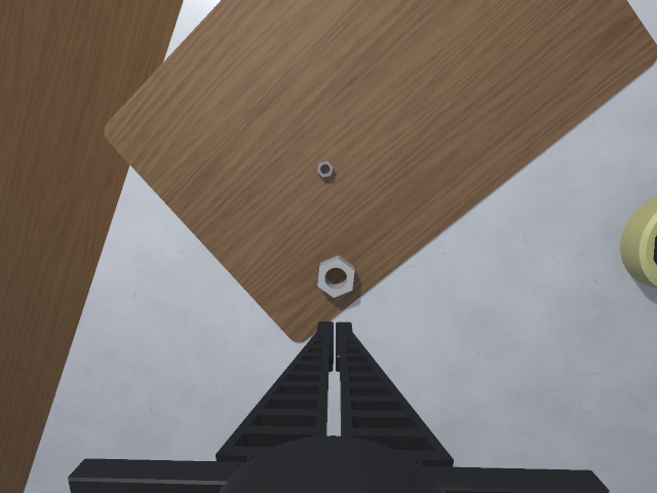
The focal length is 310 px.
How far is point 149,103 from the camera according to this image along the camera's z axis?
11.12 inches

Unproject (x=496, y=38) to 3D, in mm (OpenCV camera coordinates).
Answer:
(139, -172, 259)

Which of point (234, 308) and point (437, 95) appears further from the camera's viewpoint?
point (234, 308)

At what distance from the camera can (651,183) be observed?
0.898 feet

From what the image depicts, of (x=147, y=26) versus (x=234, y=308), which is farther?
(x=147, y=26)

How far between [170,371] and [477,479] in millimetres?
337

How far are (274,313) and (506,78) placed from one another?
29.6 cm

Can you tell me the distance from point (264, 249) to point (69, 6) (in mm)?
1116

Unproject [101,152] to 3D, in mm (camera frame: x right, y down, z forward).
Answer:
(-690, -285, 948)

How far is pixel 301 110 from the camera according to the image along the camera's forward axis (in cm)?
27.7

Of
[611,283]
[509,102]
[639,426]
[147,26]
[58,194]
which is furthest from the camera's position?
[58,194]

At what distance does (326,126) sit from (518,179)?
0.582 feet

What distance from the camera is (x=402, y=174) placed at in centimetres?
28.2

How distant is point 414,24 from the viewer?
0.854ft

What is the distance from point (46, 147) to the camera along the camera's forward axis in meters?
0.954

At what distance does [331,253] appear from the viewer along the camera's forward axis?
298mm

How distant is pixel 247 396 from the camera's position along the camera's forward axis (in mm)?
331
